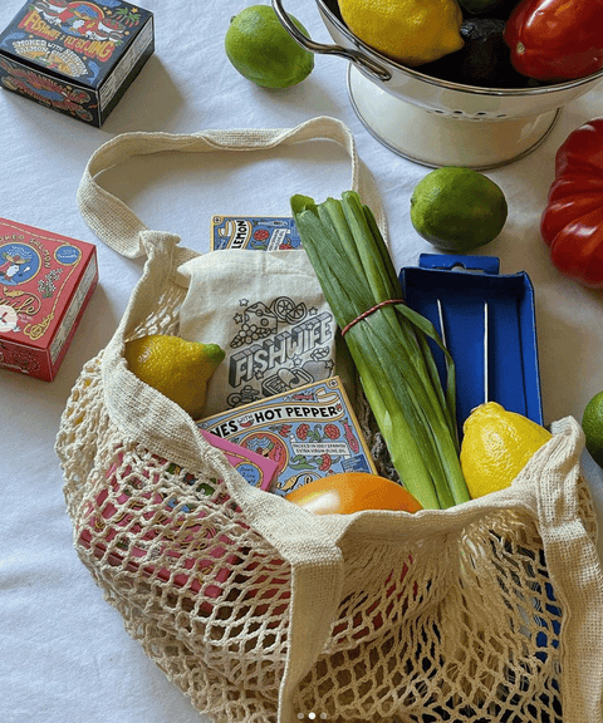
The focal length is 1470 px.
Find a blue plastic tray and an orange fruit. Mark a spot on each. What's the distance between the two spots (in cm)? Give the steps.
Blue plastic tray: at (471, 333), depth ≈ 100.8 cm
Orange fruit: at (353, 495), depth ≈ 86.5 cm
Offset in the image plane ≈ 13.0 cm
Depth offset = 100.8 - 86.5 = 14.3 cm
Total distance = sqrt(offset in the image plane^2 + depth offset^2) = sqrt(13.0^2 + 14.3^2) = 19.3 cm
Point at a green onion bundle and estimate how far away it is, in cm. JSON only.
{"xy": [387, 347], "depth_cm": 97.2}
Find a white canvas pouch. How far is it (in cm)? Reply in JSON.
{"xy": [259, 323], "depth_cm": 98.7}
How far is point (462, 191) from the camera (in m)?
1.022
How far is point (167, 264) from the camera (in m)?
0.993
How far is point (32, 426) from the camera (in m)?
1.000
